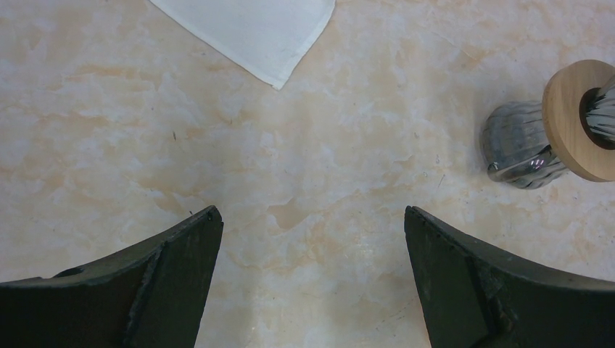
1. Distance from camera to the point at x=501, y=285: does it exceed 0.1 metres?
No
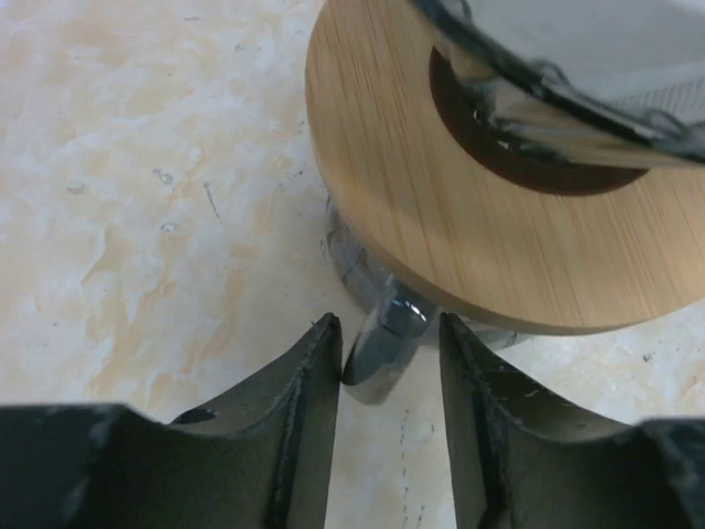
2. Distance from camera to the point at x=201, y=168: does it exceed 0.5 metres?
No
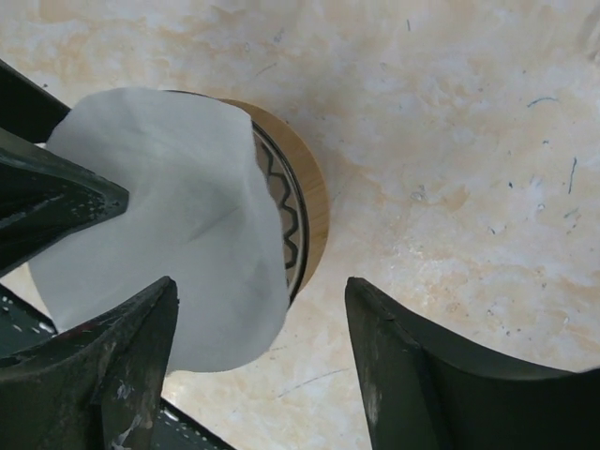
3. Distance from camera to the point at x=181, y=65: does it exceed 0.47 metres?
No
